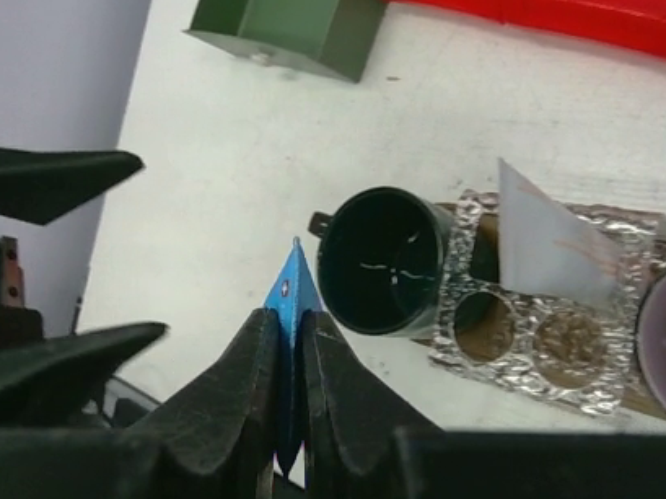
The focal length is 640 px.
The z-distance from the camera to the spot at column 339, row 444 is 7.3cm.
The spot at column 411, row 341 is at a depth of 48.6cm.
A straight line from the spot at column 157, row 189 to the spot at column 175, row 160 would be 4.2cm long.
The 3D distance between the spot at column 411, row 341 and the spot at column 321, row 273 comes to 11.8cm.
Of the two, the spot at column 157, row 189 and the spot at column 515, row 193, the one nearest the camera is the spot at column 515, row 193.
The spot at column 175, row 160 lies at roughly 70.4cm from the camera.
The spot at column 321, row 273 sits 40.3cm from the camera.
